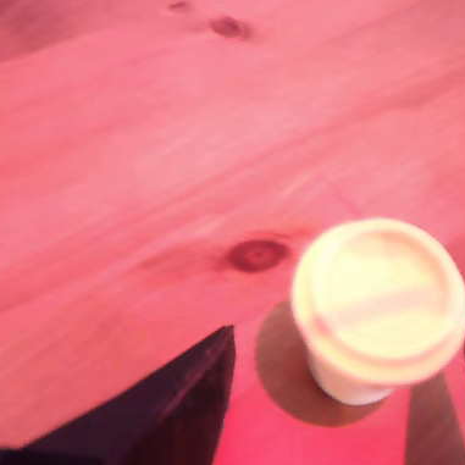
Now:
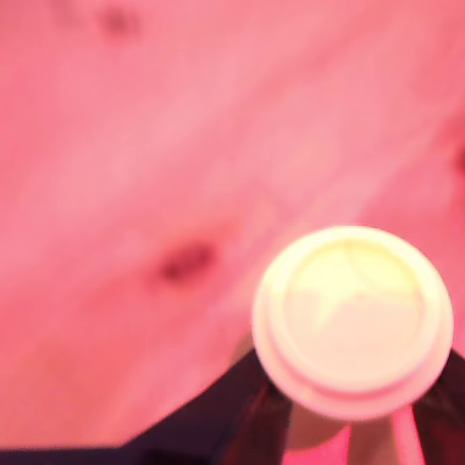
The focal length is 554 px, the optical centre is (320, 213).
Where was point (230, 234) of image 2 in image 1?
[305, 238]
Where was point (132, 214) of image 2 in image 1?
[211, 199]
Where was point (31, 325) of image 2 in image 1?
[88, 285]
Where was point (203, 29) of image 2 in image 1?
[309, 49]
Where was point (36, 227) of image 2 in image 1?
[114, 193]
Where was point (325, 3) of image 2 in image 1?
[429, 48]
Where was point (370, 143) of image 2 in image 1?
[459, 180]
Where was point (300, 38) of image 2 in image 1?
[401, 74]
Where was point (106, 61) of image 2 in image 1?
[213, 59]
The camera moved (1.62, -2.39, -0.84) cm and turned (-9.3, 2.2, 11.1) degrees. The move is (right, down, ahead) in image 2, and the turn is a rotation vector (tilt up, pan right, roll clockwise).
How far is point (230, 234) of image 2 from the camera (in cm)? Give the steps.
Same point in image 1: (305, 238)
Lens distortion: small
Without the rotation = (305, 238) rotated by (9.3, -2.2, -11.1) degrees = (280, 153)
Shift in y = 153 - 234 = -81 px
Pixels from centre = 153 - 213 = -60 px
Depth = (focal length · move down - pixels from centre · move ahead) / shift = (554 · (-2.39) - (-60) · (-0.84)) / (-81) = (-1324.06 - 50.4) / (-81) = -1374.46 / (-81) = 17.0 cm
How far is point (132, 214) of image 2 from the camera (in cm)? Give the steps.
Same point in image 1: (211, 199)
Lens distortion: small
Without the rotation = (211, 199) rotated by (9.3, -2.2, -11.1) degrees = (178, 132)
Shift in y = 132 - 214 = -82 px
Pixels from centre = 132 - 213 = -81 px
Depth = (focal length · move down - pixels from centre · move ahead) / shift = (554 · (-2.39) - (-81) · (-0.84)) / (-82) = (-1324.06 - 68.04) / (-82) = -1392.1 / (-82) = 17.0 cm
